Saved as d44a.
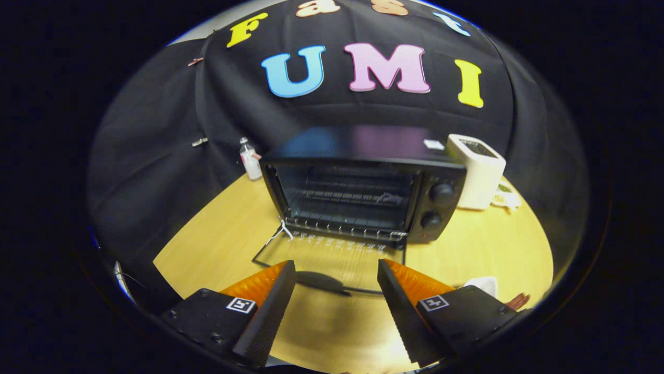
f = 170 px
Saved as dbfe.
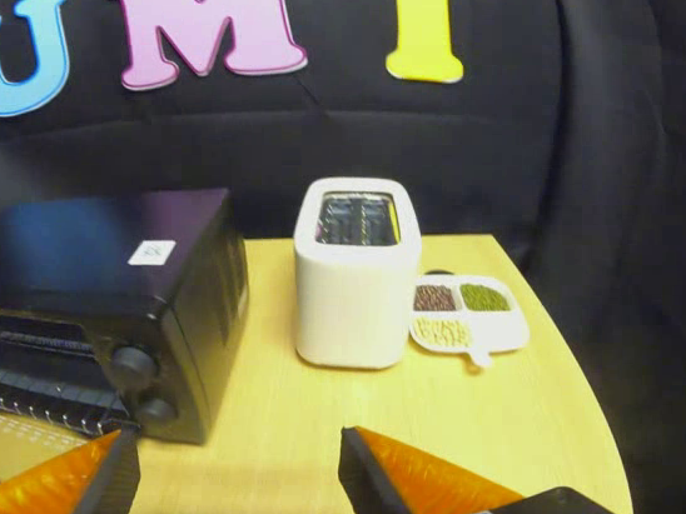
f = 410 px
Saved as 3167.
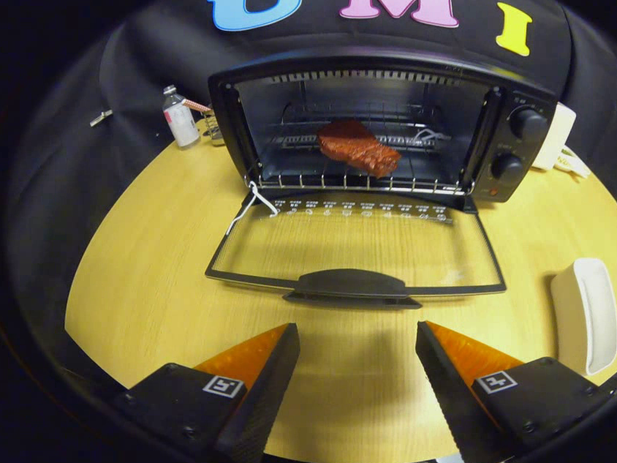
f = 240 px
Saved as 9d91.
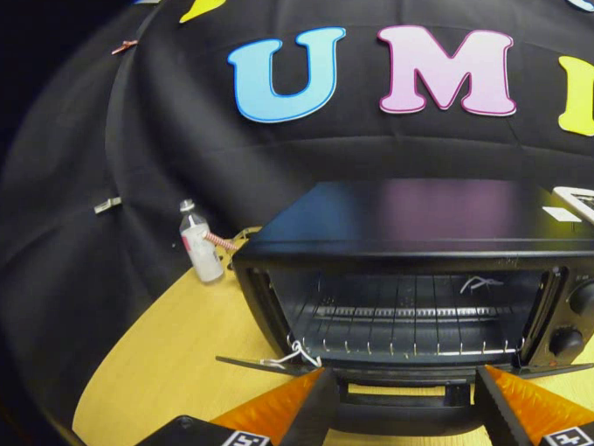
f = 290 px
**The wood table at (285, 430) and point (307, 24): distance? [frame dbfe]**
~0.727 metres.

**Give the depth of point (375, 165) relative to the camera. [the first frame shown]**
~0.221 metres.

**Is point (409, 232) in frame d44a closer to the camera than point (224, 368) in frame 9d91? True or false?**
True.

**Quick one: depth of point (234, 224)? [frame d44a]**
~0.421 metres.

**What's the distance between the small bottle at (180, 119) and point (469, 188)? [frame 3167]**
~0.565 metres.

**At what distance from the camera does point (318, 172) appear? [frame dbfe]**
~0.789 metres.

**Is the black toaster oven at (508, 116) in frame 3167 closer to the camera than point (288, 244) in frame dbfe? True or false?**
True.

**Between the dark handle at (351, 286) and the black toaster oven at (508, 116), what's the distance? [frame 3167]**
~0.224 metres.

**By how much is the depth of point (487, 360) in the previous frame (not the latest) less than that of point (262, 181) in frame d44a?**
0.545 metres.

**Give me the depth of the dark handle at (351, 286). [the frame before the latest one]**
~0.181 metres.

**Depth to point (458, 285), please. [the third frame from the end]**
~0.526 metres.

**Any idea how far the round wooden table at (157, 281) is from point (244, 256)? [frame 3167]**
~0.144 metres.

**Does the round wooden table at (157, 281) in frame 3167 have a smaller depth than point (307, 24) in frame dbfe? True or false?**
True.

